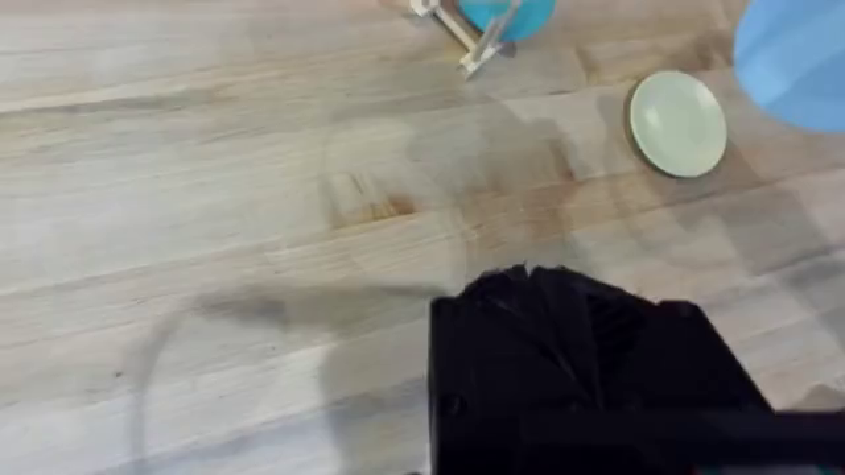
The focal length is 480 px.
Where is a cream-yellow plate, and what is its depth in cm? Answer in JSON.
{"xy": [679, 127], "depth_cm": 49.7}
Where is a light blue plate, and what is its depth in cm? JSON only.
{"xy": [515, 33], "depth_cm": 42.4}
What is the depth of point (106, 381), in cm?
35.1
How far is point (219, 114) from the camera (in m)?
0.40
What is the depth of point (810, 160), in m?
0.54
